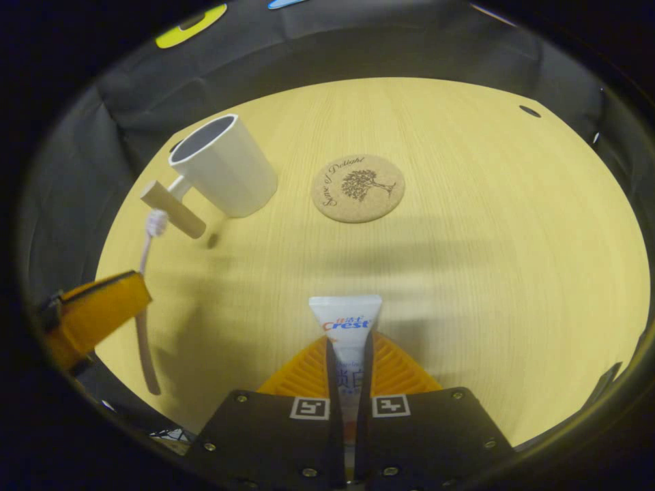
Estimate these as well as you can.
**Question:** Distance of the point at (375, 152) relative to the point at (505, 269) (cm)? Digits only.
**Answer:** 17

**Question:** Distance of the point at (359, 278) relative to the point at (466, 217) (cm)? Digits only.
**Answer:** 10

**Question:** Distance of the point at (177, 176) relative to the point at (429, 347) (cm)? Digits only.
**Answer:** 43

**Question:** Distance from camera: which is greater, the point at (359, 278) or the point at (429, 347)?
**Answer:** point at (359, 278)

